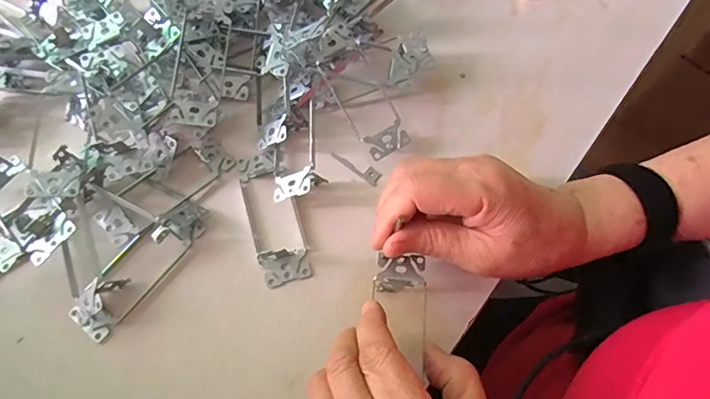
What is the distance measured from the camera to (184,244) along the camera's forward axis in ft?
1.121

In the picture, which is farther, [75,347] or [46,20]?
[46,20]

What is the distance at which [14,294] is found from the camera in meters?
0.331

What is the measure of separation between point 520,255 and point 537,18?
0.812ft

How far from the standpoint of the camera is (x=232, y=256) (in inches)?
13.35

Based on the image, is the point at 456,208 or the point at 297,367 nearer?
the point at 456,208

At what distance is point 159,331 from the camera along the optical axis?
1.057 ft

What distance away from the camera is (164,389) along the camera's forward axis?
310 mm

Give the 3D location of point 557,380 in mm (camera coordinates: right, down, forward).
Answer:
(150, 134, 344)

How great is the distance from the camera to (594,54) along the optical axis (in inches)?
16.21

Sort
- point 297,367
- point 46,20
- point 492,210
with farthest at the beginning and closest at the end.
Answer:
point 46,20, point 297,367, point 492,210

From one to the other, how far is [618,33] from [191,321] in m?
0.433

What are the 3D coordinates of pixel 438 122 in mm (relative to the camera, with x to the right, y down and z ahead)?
(68, -63, 380)

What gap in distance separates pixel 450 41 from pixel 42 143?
1.144 feet

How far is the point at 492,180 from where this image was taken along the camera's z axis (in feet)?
0.902

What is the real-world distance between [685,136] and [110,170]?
0.908 m

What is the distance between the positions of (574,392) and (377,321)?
0.564 ft

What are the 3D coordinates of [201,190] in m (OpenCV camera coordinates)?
(-0.118, -0.007, 0.357)

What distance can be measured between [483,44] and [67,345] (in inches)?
15.69

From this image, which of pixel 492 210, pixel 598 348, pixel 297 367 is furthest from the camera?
pixel 598 348

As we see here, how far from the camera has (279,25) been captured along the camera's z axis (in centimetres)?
37.2

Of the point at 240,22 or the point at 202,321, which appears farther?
the point at 240,22

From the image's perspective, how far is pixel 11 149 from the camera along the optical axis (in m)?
0.365
